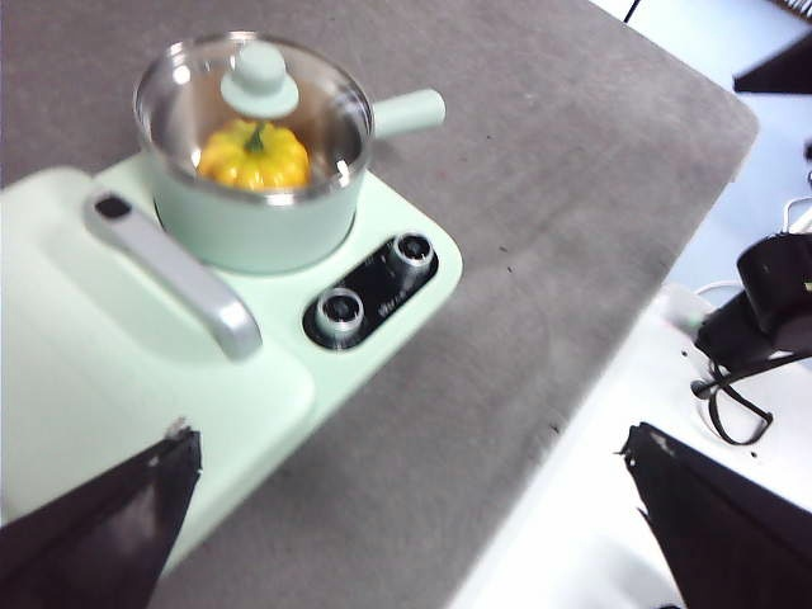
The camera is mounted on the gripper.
<question>If the wrist camera were remounted upside down, on which side of the lid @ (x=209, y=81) would the gripper show up in its photos, right or left?
[A] right
[B] left</question>
<answer>B</answer>
<question>Which direction, right or left, in the camera's frame, would you tell someone to slide the lid so it sits level with the gripper side to side?
[A] left
[B] right</question>
<answer>B</answer>
